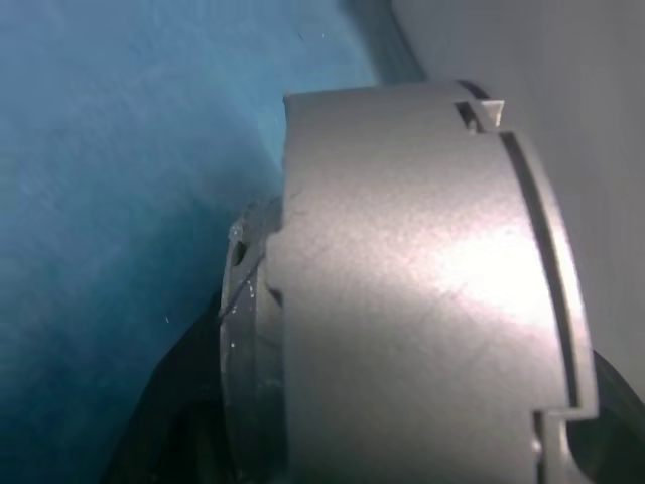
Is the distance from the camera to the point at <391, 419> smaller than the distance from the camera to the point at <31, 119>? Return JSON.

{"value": true}

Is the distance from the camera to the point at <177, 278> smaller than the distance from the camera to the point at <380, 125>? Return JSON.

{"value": false}

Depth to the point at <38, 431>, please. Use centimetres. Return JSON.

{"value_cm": 7.8}

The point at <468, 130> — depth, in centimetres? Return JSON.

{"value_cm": 6.4}

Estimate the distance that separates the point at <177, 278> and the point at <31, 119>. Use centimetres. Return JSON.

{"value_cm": 5.3}

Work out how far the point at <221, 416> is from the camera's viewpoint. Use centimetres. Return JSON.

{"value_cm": 6.4}

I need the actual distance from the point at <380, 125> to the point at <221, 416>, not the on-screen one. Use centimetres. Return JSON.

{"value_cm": 5.5}

